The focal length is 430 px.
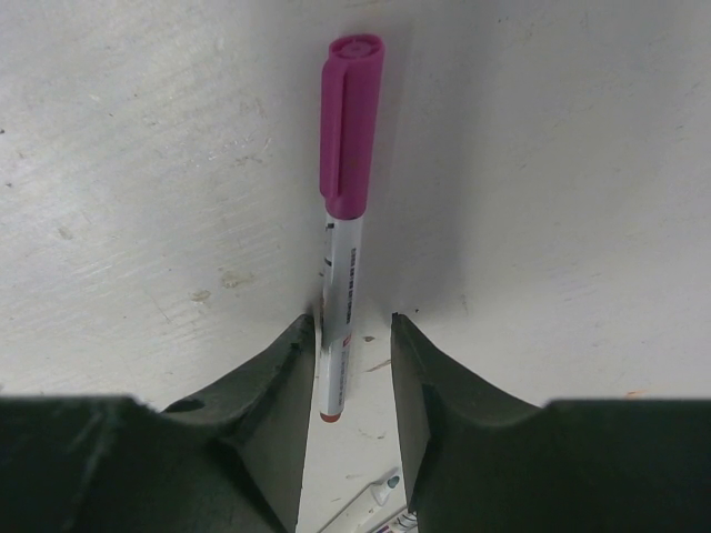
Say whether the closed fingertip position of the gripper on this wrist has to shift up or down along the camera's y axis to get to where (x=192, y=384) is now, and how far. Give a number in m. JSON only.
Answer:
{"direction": "down", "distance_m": 0.028}

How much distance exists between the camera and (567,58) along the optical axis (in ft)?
0.324

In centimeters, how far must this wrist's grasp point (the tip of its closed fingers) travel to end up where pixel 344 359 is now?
1.7

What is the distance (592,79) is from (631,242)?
5.9cm

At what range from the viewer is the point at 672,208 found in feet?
0.420

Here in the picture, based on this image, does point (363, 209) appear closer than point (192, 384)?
Yes

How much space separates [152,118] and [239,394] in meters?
0.069

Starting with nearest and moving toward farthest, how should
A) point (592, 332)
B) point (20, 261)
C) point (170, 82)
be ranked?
point (170, 82), point (20, 261), point (592, 332)

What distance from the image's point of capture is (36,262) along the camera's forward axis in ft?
0.415

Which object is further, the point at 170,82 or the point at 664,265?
the point at 664,265

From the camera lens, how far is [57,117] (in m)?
0.100

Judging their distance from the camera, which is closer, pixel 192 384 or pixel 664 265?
pixel 664 265

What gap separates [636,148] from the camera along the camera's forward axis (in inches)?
4.51

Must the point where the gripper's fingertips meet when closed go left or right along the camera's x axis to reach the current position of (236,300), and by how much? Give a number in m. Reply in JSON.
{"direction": "left", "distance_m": 0.038}

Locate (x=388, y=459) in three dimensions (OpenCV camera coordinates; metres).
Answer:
(0.016, 0.096, 0.217)

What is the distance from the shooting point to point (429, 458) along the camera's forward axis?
0.235 feet

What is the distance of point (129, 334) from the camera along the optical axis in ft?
0.489

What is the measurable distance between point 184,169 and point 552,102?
0.094m

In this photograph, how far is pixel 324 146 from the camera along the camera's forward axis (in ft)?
0.335

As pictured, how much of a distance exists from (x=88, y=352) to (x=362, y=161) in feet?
0.405

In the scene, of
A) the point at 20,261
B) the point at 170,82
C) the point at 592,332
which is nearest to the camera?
the point at 170,82

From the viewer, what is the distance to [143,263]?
0.129 m

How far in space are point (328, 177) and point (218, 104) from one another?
0.030m

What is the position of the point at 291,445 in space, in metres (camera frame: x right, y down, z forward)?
(-0.014, 0.038, 0.092)

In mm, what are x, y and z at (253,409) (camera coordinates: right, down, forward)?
(-16, 22, 69)

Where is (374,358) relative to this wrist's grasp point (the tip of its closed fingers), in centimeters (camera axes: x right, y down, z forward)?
(0.8, 1.6, 1.6)
